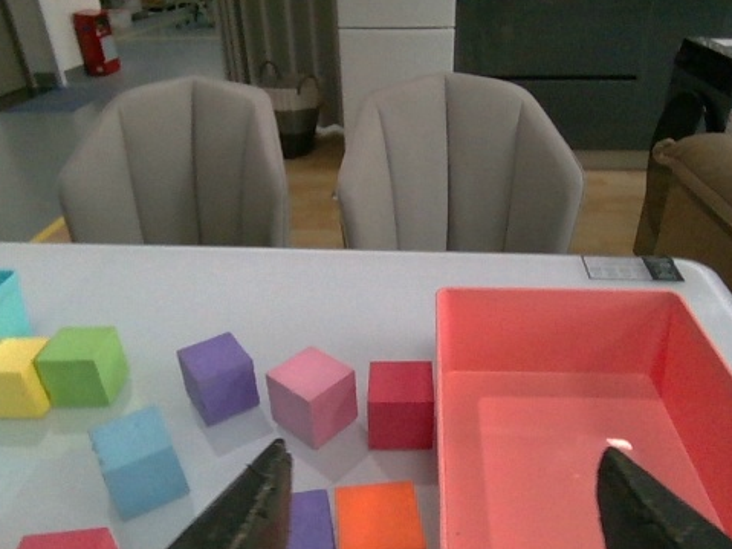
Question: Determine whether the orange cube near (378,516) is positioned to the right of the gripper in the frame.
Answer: no

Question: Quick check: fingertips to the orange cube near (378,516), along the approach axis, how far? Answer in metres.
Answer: 0.238 metres

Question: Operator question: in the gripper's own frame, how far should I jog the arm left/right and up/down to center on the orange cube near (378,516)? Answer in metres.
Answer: 0.020 metres to the left / 0.269 metres down

